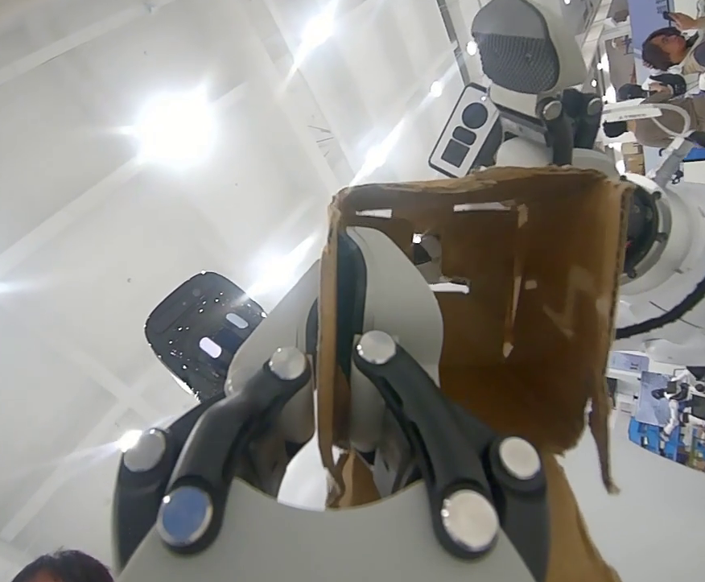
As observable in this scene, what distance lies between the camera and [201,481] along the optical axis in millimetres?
65

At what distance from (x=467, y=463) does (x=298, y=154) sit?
470.8 centimetres

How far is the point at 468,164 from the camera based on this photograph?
28.5 cm

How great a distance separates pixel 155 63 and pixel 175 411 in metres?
3.669

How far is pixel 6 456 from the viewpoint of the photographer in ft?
11.358

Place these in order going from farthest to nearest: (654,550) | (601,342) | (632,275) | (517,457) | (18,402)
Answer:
(18,402) > (654,550) > (632,275) > (601,342) > (517,457)

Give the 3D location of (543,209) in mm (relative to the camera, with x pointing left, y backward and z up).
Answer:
(-74, -148, 32)

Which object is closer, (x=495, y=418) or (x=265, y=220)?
(x=495, y=418)

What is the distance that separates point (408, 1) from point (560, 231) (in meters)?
6.007

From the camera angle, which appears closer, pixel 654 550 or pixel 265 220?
pixel 654 550

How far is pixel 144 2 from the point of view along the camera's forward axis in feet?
10.404

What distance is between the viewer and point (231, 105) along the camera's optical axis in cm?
388.2

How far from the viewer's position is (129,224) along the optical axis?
360.7 centimetres

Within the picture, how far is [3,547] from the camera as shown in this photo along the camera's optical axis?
11.828 feet

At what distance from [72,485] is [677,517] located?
198.77 inches

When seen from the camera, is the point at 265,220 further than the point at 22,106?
Yes

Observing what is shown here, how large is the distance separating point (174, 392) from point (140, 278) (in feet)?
4.358

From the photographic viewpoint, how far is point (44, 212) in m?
3.149

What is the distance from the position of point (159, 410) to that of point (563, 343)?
473.1cm

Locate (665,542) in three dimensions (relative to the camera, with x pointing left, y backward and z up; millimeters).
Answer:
(-235, -300, -188)

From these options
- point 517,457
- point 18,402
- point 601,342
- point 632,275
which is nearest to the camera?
point 517,457

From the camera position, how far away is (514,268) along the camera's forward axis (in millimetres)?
169

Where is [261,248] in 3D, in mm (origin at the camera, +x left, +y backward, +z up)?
(988, -4443, 520)
